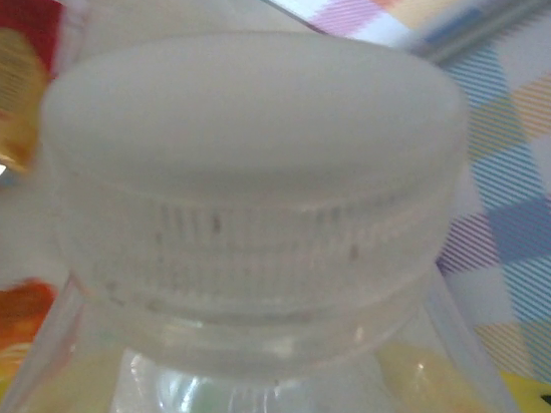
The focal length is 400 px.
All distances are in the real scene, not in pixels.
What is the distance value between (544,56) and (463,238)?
0.303 m

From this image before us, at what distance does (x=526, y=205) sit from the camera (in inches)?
24.35

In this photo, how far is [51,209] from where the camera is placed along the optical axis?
26.5cm

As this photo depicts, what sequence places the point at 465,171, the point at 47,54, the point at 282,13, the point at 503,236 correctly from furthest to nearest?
the point at 465,171 → the point at 503,236 → the point at 282,13 → the point at 47,54

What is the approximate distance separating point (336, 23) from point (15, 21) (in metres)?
0.495

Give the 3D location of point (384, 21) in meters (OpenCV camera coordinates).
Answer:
(0.173, -0.293, 0.631)

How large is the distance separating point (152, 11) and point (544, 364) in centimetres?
69.3

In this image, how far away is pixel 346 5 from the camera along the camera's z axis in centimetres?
58.2

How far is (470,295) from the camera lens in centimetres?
66.3

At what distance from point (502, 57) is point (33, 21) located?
685 millimetres

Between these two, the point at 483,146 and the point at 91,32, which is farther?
the point at 483,146

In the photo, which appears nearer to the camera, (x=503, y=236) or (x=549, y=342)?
(x=549, y=342)

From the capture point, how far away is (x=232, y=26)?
466 mm

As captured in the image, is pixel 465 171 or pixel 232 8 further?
pixel 465 171

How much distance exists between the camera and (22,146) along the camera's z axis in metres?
0.213

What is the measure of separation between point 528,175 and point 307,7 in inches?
16.54

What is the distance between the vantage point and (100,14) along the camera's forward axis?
0.341 meters

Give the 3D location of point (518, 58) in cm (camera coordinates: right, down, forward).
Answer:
(38.5, -23.5, 64.3)

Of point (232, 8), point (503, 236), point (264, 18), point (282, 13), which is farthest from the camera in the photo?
point (503, 236)

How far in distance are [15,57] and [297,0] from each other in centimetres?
43.3

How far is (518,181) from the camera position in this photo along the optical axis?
24.76 inches

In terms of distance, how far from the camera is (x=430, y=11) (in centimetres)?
62.9

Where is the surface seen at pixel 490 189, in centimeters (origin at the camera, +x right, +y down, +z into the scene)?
(34.9, -2.7, 65.7)
